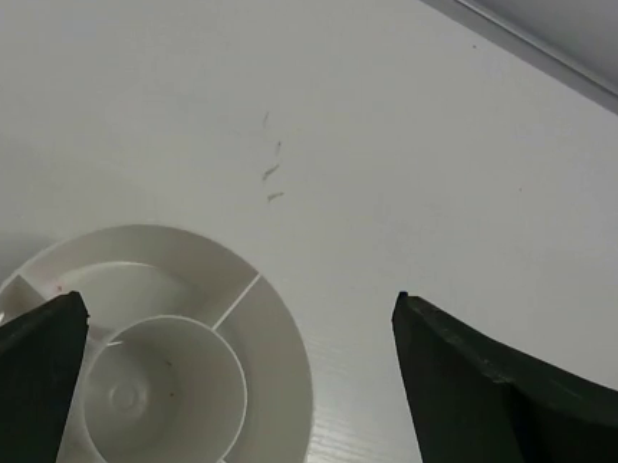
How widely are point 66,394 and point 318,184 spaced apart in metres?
0.290

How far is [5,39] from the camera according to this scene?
1.069ft

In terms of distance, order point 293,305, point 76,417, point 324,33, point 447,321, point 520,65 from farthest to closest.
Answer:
point 520,65 → point 324,33 → point 293,305 → point 76,417 → point 447,321

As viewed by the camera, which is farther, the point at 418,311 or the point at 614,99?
the point at 614,99

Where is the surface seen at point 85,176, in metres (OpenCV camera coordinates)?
(-0.133, -0.033, 0.326)

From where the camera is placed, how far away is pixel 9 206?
30.1cm

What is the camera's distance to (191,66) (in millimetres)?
383

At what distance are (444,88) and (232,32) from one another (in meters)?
0.195

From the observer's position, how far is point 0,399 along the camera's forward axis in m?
0.097

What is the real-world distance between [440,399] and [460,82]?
438mm

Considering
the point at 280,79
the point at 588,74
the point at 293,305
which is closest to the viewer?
the point at 293,305

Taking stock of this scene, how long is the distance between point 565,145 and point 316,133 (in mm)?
272

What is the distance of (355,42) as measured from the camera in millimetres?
462

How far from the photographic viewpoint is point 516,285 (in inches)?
18.41

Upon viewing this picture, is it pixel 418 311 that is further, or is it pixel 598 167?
pixel 598 167

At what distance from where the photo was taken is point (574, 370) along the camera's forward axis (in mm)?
469

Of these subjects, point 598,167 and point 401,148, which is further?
point 598,167

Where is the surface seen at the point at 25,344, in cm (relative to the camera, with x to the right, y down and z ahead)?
(-5.7, 2.3, 10.8)

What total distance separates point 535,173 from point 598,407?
47.7 cm

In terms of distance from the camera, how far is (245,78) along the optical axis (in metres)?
0.401

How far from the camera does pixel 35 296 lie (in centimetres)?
21.8

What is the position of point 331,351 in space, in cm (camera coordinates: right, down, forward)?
(1.4, 7.9, 37.1)

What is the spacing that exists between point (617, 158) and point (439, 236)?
0.261 m
